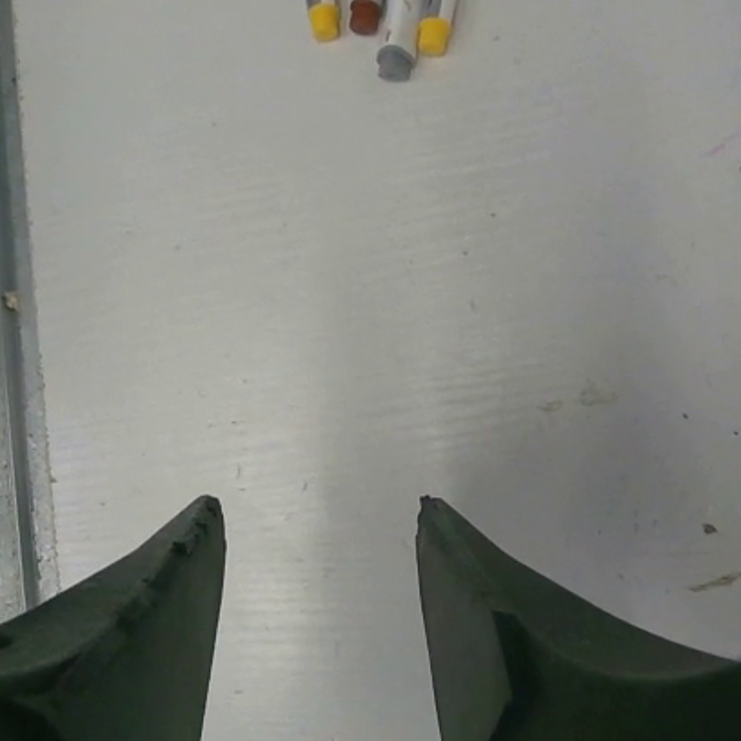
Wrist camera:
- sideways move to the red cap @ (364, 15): Right: 0.5 inches
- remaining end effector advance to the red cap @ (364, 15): 6.9 inches
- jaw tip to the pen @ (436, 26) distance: 6.8 inches
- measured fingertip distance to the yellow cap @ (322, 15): 7.1 inches
